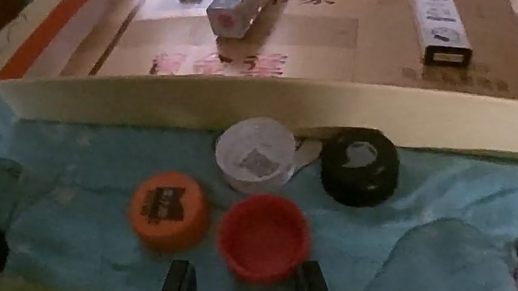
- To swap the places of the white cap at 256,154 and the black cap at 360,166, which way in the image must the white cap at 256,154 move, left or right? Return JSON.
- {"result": "right"}
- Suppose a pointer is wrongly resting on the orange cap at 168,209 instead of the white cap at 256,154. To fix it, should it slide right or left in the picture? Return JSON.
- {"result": "right"}
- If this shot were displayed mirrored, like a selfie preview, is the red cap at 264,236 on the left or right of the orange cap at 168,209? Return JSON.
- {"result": "left"}
